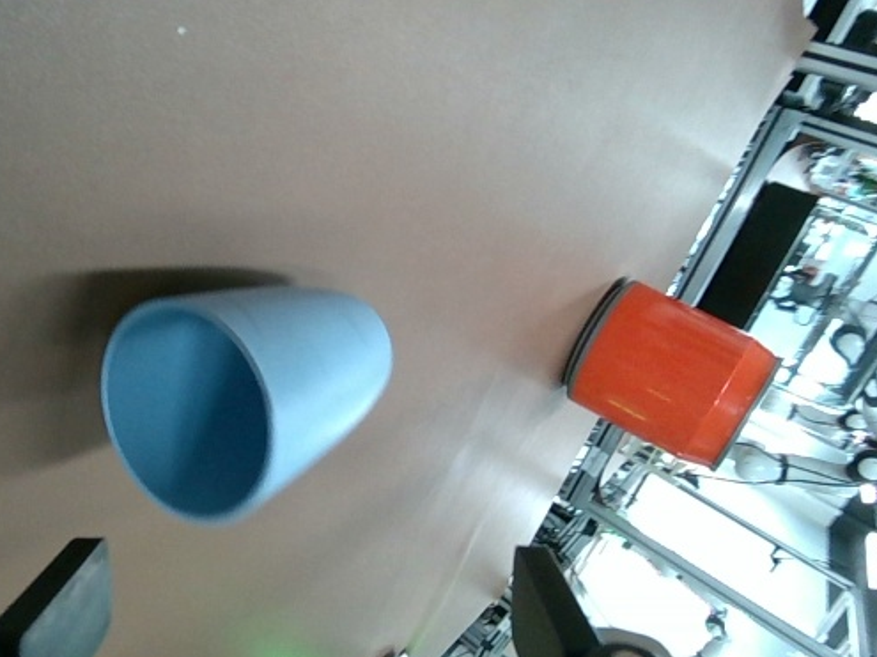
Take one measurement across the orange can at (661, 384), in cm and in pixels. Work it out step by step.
Physical size ≈ 16.4 cm
Edge pixels: (636, 435), (699, 312)
Apparent size = √((699 − 636)² + (435 − 312)²) = 138 px
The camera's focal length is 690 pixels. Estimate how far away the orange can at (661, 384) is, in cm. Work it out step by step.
Depth = focal length × physical size / apparent size = 690 × 16.4 / 138 = 82.0 cm
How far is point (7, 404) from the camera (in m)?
0.215
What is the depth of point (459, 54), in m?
0.328
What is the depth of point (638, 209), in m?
0.767
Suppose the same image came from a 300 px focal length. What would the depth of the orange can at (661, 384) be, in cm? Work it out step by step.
Depth = focal length × physical size / apparent size = 300 × 16.4 / 138 = 35.7 cm
